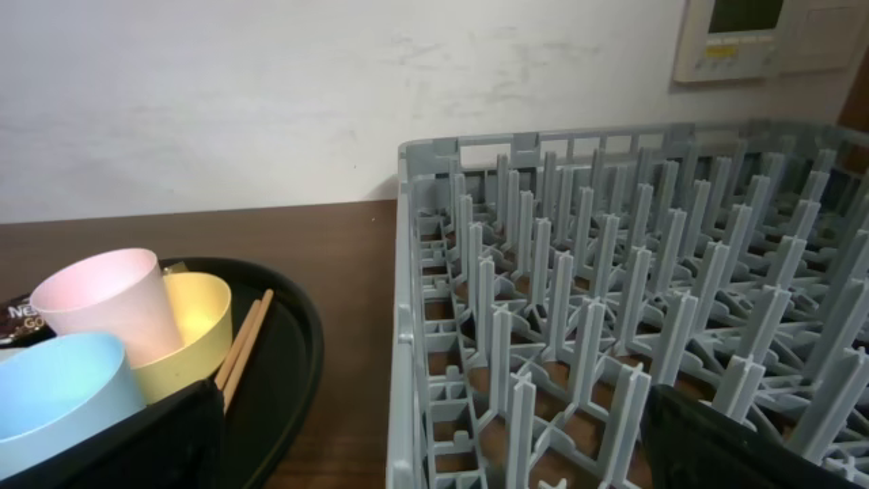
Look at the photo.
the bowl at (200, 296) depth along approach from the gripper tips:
0.243 m
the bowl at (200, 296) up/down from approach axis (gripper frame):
0.123 m down
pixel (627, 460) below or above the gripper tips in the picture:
Below
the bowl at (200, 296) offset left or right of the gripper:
0.195 m left
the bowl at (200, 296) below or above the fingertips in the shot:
Above
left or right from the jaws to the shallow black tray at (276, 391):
Left
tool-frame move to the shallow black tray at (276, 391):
0.113 m left, 0.160 m down, 0.173 m forward
